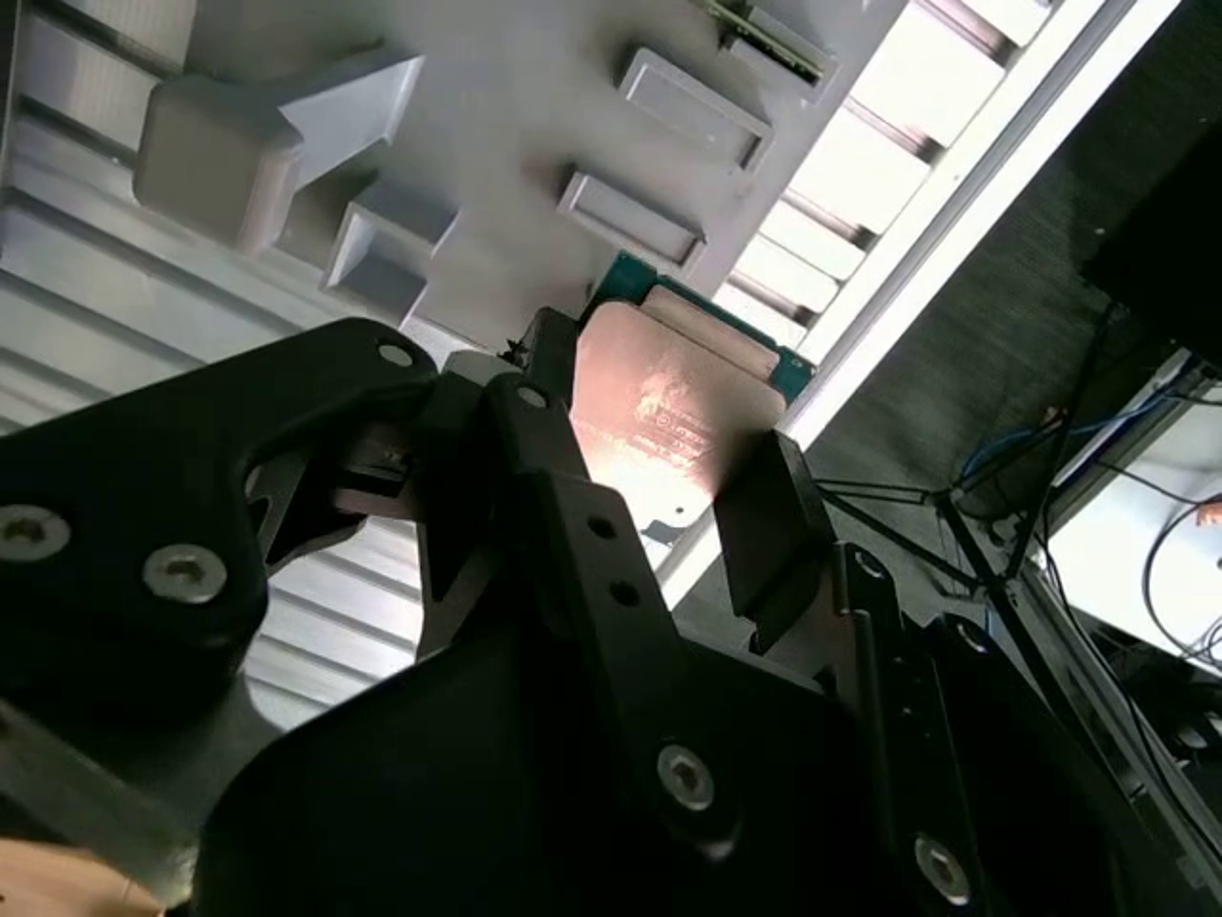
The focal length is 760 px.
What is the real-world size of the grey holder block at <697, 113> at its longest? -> 2.2 in
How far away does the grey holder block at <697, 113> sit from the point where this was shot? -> 10.5 in
